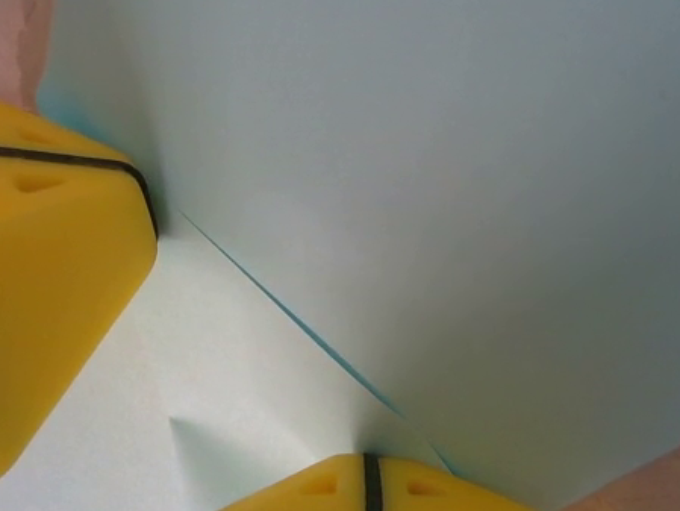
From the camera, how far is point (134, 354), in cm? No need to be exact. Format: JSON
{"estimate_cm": 11}
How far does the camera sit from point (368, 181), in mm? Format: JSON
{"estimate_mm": 68}
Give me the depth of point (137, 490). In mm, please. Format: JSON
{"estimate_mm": 139}
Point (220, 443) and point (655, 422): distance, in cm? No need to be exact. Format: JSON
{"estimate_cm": 8}
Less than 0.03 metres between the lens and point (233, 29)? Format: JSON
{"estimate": false}
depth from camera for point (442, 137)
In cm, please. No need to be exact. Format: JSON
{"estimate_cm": 6}
